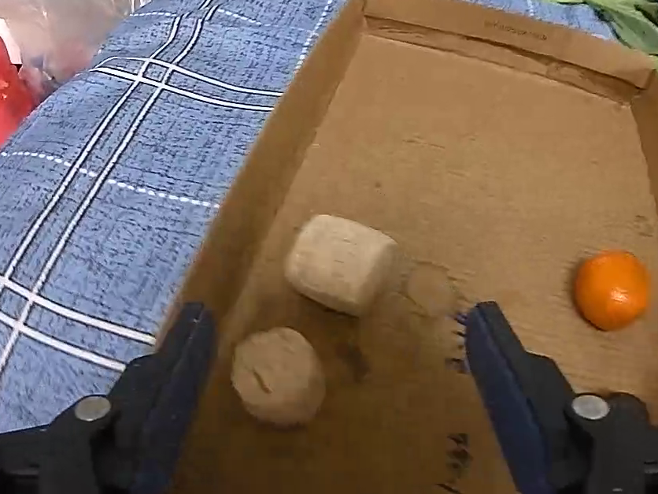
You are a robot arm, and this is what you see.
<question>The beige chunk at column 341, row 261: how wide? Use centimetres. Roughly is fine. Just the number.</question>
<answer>3</answer>
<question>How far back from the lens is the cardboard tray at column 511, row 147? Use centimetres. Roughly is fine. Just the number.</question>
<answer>25</answer>
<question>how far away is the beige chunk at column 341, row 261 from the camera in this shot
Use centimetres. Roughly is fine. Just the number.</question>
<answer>16</answer>
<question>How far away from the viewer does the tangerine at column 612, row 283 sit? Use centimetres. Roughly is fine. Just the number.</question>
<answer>17</answer>
